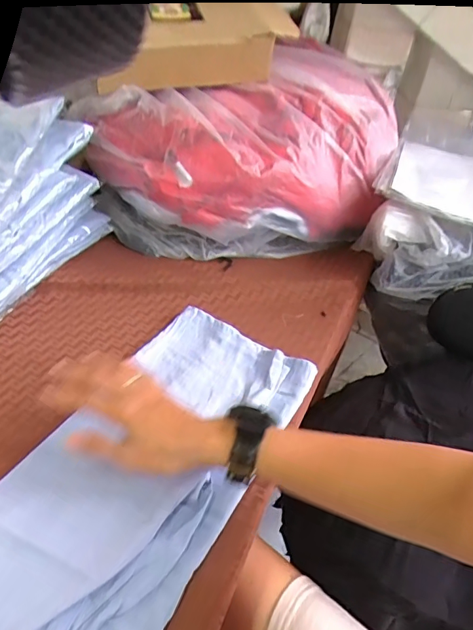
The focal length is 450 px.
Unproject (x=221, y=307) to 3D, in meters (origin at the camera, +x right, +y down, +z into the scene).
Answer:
(-0.023, -0.011, 0.689)

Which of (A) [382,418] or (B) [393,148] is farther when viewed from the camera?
(B) [393,148]

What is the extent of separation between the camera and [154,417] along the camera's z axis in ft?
1.37

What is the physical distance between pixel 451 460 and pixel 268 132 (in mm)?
512

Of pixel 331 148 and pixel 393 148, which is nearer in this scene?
pixel 331 148

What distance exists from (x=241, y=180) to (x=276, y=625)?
54.5cm

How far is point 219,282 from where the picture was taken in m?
0.72

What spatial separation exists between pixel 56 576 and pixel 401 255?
24.14 inches

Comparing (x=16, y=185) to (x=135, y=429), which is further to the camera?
(x=16, y=185)

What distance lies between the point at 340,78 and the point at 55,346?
66.4 cm

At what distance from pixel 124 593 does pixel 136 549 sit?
34 millimetres

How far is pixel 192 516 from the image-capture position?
0.44 m

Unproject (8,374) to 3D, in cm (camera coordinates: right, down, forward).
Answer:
(-28.2, 7.3, 56.3)

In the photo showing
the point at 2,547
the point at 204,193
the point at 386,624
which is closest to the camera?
the point at 2,547

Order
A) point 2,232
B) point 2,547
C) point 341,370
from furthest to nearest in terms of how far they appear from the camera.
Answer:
1. point 341,370
2. point 2,232
3. point 2,547

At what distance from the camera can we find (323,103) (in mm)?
705

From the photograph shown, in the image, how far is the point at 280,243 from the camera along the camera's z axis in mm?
777

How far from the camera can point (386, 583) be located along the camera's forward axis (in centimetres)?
49.5

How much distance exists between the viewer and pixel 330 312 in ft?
2.35

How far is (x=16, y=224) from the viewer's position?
586mm

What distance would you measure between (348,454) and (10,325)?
1.576 feet

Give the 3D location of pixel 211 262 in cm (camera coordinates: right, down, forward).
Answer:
(-4.0, -8.6, 74.4)

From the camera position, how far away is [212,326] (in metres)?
0.64
